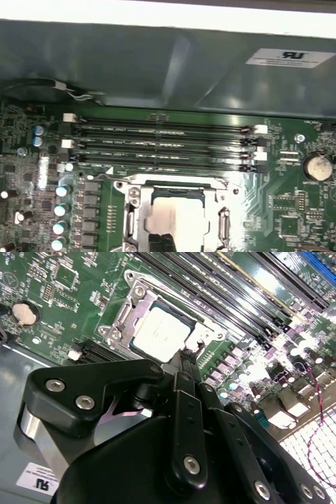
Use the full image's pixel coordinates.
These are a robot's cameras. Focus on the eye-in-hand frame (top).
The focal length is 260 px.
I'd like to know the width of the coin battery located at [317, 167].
2.3 centimeters
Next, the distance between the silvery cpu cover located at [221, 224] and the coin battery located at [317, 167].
9.1 centimeters
